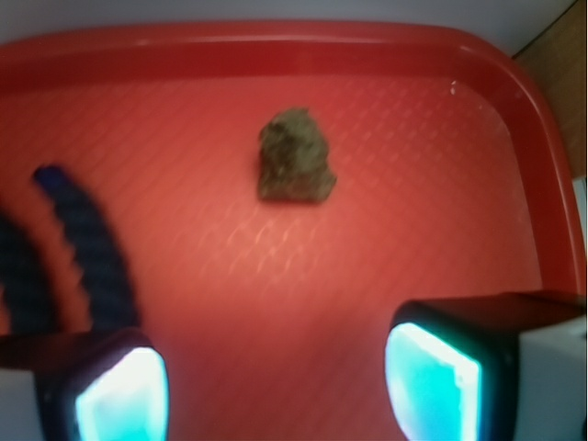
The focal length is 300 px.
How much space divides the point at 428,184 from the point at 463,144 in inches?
1.20

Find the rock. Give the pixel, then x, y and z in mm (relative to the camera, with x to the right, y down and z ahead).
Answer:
(294, 159), at (5, -23, 106)

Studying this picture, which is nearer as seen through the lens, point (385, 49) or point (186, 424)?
point (186, 424)

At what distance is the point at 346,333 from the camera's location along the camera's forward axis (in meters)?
0.127

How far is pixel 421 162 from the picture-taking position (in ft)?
0.470

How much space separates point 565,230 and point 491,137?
0.188ft

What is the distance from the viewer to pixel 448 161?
0.145 metres

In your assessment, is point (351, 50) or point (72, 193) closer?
point (72, 193)

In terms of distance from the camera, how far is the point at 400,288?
0.132m

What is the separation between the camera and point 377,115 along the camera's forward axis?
0.476ft

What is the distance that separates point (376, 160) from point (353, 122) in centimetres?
2.1

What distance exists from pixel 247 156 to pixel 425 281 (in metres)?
0.097

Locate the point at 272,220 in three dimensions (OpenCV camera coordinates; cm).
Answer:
(-0.3, -0.2, 13.1)

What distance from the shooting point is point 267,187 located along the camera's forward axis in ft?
0.388

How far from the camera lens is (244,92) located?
0.141 meters

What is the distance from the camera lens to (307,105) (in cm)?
14.2

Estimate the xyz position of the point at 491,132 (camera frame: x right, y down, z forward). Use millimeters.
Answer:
(110, -48, 150)
